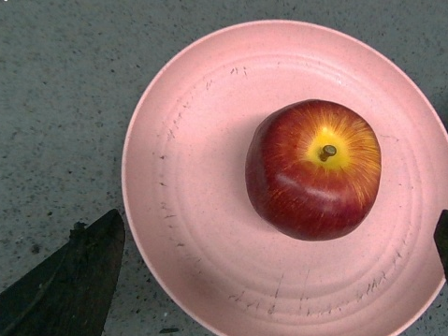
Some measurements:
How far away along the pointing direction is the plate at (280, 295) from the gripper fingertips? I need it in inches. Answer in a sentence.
The approach-axis offset between the TCP and the plate at (280, 295) is 3.1 inches.
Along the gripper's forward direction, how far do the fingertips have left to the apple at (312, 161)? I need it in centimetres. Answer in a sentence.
Moving straight along its axis, the tool tip reaches the level of the apple at (312, 161) after 8.3 centimetres.
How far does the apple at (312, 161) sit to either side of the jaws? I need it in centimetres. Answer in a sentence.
With respect to the gripper tips, the lateral displacement of the apple at (312, 161) is 2.6 centimetres to the right.
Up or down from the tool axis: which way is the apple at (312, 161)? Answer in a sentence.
To aim directly at the apple at (312, 161), the end effector must shift, in its own frame, down.
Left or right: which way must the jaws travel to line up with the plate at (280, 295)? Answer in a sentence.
To bring the tool in line with the plate at (280, 295), nudge it right.
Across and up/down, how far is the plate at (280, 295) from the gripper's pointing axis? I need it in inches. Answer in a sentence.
Aligning the claw with the plate at (280, 295) in the gripper frame takes 0.6 inches to the right and 4.9 inches down.
